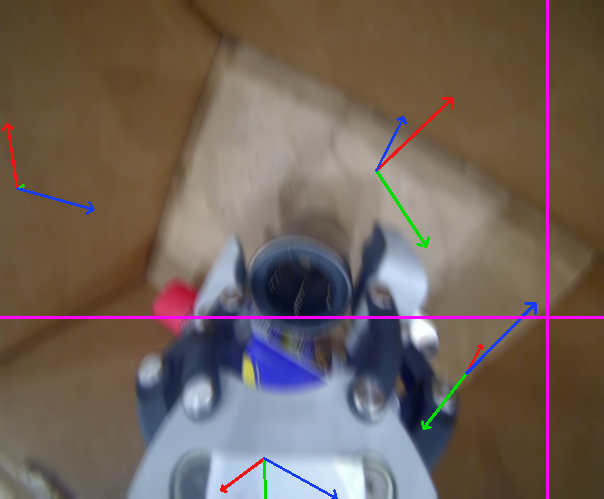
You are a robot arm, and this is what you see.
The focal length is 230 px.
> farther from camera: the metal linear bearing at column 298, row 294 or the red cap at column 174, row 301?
The red cap, by depth.
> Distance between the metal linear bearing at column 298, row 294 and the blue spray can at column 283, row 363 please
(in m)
About 0.058 metres.
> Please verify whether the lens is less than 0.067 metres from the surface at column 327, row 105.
Nope.
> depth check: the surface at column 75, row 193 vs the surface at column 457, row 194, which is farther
It would be the surface at column 457, row 194.
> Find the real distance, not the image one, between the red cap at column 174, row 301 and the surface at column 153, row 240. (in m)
Roughly 0.069 metres.
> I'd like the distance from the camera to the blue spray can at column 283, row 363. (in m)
Estimated at 0.142 metres.
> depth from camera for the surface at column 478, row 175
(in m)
Close to 0.129 metres.
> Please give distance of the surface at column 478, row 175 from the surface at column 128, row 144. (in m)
About 0.208 metres apart.
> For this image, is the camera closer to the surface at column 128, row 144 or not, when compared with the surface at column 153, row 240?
Yep.
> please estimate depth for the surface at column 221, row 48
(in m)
Around 0.143 metres.
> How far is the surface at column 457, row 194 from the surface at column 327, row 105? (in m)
0.099 metres or so.
